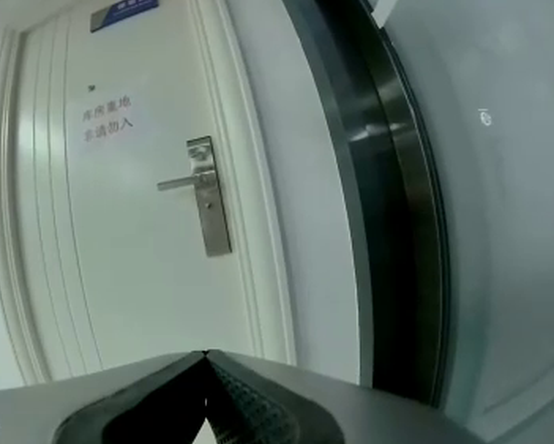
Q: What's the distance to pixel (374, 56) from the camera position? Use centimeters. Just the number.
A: 52.2
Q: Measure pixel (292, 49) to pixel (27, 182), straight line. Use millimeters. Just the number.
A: 999
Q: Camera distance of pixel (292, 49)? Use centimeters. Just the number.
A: 63.4
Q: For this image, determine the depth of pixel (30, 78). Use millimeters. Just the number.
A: 562
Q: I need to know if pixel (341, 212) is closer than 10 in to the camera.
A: No
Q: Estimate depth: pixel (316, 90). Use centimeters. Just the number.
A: 63.4
